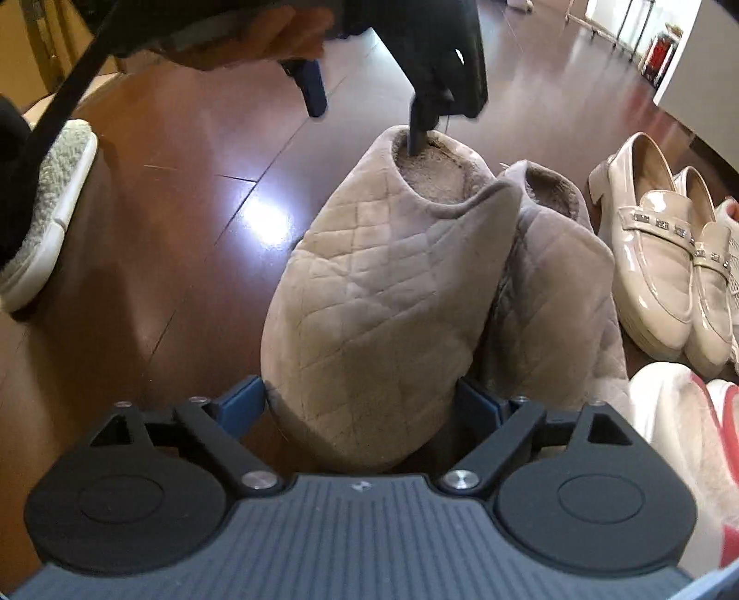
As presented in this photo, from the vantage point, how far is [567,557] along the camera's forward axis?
0.107 feet

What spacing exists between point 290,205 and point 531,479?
24.9 cm

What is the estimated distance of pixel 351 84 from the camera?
0.378 metres

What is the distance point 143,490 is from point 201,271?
0.201 meters

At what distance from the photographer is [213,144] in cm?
30.0

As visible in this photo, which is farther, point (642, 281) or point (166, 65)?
point (166, 65)

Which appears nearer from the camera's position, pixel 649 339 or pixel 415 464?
pixel 415 464

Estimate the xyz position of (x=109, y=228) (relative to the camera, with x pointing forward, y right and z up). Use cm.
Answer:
(24.1, -22.8, 6.3)

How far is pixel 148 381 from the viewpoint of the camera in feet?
0.593

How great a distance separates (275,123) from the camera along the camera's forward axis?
0.321 m

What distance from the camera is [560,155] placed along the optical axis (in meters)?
0.338

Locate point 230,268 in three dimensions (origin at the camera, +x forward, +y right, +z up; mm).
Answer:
(226, -93, 20)

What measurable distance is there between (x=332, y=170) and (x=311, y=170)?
0.060 feet

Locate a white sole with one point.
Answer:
(75, 195)

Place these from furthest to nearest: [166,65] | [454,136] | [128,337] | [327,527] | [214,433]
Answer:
1. [166,65]
2. [454,136]
3. [128,337]
4. [214,433]
5. [327,527]

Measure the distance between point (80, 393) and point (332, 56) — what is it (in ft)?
1.771

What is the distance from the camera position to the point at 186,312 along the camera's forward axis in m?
0.207

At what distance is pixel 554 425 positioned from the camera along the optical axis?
0.076 metres
